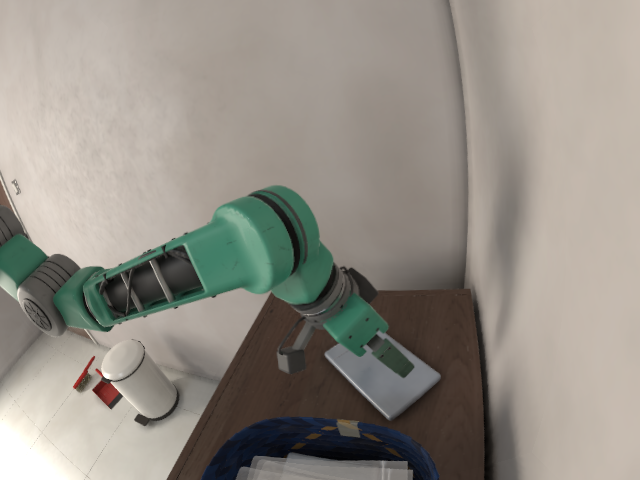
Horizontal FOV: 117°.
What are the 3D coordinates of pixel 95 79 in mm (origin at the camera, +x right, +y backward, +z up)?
(-686, -698, 490)

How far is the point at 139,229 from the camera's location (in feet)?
3.210

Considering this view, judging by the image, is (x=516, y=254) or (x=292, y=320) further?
(x=292, y=320)

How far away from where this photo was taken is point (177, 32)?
0.582 metres

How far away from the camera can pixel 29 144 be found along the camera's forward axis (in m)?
0.940

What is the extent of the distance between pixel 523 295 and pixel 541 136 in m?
0.156

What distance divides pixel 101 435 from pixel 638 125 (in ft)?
6.576

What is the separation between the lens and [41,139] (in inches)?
35.40

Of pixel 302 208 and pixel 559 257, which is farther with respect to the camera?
pixel 302 208

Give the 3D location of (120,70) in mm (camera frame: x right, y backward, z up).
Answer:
(-560, -667, 476)

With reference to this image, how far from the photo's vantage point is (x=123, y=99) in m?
0.715

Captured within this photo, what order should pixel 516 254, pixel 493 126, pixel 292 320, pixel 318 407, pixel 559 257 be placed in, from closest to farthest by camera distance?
pixel 559 257, pixel 516 254, pixel 493 126, pixel 318 407, pixel 292 320

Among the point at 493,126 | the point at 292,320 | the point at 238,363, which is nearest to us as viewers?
the point at 493,126

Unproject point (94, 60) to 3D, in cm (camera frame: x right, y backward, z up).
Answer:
(-67.9, -66.3, 54.0)

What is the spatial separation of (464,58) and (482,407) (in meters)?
0.556

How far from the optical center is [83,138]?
0.832 meters

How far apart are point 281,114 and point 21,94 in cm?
125.9

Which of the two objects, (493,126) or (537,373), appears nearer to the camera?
(537,373)

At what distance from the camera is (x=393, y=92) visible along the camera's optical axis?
560 millimetres

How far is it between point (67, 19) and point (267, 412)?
4.055ft

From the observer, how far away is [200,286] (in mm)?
297

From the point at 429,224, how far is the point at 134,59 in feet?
2.869

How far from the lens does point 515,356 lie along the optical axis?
274mm
